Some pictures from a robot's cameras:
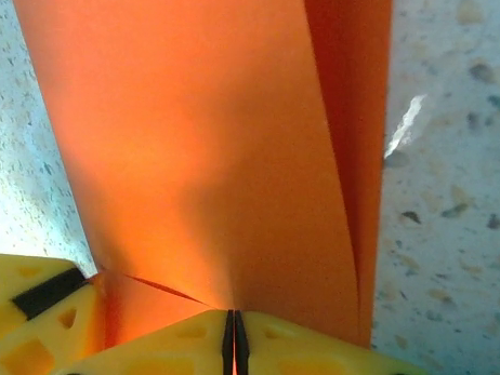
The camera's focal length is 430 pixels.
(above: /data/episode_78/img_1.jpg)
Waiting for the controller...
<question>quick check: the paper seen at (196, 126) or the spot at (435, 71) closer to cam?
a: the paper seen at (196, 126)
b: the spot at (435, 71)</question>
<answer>b: the spot at (435, 71)</answer>
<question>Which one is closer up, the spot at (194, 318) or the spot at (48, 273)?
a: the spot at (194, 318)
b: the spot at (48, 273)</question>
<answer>a: the spot at (194, 318)</answer>
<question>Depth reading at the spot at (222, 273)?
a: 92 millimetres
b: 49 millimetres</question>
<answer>a: 92 millimetres</answer>
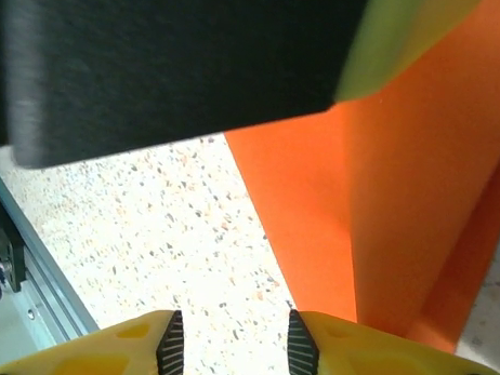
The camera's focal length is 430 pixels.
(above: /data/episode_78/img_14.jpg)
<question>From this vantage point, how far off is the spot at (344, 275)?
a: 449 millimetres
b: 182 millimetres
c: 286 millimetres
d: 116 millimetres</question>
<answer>d: 116 millimetres</answer>
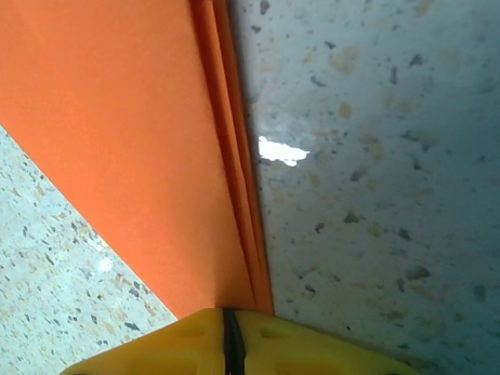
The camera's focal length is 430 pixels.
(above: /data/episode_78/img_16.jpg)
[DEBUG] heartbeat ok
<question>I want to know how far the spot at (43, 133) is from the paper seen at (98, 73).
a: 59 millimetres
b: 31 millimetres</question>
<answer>b: 31 millimetres</answer>
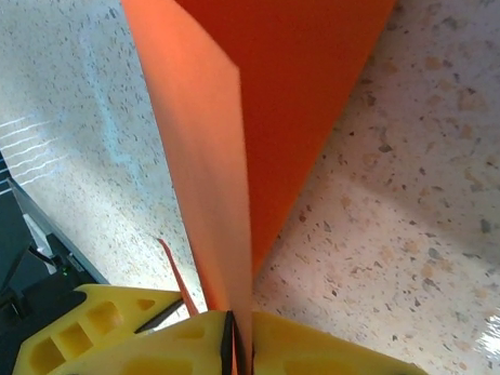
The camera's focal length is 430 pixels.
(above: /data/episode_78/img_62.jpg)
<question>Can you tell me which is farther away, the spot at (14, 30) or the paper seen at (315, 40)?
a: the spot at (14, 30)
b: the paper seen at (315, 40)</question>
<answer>a: the spot at (14, 30)</answer>
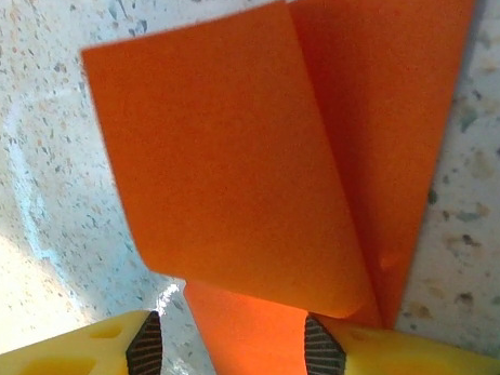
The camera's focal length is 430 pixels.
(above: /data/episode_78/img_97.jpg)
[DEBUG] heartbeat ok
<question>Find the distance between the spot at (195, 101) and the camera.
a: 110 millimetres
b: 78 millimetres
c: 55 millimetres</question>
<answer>b: 78 millimetres</answer>
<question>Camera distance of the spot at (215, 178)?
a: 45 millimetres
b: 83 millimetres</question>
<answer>b: 83 millimetres</answer>
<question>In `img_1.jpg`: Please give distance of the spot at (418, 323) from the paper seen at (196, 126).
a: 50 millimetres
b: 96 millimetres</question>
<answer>a: 50 millimetres</answer>
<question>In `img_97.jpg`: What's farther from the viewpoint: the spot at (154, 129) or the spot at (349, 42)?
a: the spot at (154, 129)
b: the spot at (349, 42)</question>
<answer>a: the spot at (154, 129)</answer>
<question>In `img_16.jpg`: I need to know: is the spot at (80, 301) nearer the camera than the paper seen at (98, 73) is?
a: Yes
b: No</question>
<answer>b: No</answer>
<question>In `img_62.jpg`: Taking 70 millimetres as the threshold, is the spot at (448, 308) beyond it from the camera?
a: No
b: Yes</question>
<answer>b: Yes</answer>
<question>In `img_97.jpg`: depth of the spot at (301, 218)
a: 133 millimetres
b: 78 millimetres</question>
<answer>b: 78 millimetres</answer>
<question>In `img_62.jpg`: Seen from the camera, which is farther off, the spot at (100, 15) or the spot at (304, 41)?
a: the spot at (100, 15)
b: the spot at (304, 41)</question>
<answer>a: the spot at (100, 15)</answer>
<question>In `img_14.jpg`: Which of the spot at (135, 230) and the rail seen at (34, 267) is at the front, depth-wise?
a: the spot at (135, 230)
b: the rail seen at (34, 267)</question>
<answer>a: the spot at (135, 230)</answer>
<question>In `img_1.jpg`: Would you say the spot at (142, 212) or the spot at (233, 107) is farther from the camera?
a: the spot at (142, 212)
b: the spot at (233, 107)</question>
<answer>a: the spot at (142, 212)</answer>
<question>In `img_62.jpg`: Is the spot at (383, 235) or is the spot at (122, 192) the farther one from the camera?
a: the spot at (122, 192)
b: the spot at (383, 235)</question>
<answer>a: the spot at (122, 192)</answer>
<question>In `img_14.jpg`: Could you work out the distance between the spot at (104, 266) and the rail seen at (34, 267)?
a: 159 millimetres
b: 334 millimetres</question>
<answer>a: 159 millimetres</answer>
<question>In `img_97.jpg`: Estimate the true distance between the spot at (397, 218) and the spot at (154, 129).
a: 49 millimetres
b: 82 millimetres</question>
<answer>a: 49 millimetres</answer>
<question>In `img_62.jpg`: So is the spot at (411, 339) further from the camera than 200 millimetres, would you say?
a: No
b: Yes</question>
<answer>a: No</answer>
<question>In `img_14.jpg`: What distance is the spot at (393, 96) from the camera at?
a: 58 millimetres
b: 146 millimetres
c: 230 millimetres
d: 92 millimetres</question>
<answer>d: 92 millimetres</answer>
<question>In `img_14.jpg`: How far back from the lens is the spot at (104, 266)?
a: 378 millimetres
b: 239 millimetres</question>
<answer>b: 239 millimetres</answer>
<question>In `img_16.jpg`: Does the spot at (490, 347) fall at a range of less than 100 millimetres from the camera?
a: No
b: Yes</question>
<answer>b: Yes</answer>
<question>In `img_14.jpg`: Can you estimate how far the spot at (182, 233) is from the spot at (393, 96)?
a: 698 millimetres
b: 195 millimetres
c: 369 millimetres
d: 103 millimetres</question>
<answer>d: 103 millimetres</answer>
